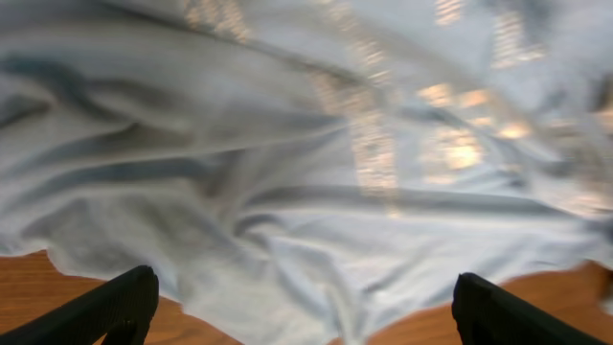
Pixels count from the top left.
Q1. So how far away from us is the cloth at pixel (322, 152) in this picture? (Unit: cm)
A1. 19.6 cm

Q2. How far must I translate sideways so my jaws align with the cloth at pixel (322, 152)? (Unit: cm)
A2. Right 1.0 cm

